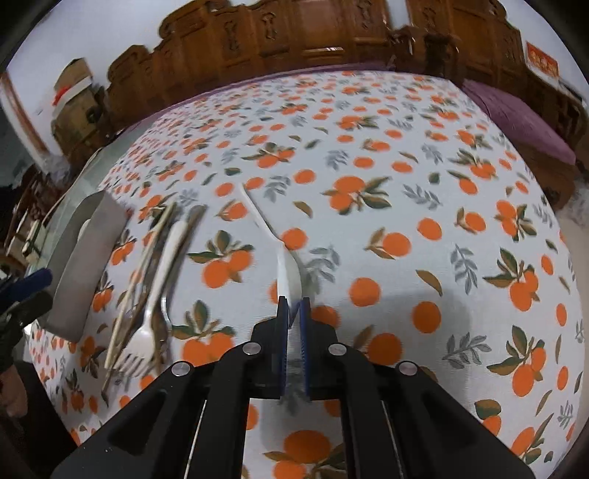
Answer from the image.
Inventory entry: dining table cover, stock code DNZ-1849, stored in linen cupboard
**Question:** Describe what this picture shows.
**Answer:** A black gripper reaches over a table covered with an orange-fruit-print cloth, with a white plastic utensil at its jaws, a pile of utensils and a grey tray to the left, and a carved wooden bench behind.

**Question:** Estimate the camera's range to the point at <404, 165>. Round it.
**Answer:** 8 inches or so.

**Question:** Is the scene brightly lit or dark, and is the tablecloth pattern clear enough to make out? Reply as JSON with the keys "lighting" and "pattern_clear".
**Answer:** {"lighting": "bright", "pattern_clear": true}

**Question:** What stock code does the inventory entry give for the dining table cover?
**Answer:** The stock code is DNZ-1849.

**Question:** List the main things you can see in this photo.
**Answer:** Black gripper, patterned tablecloth, utensils, grey tray, wooden bench

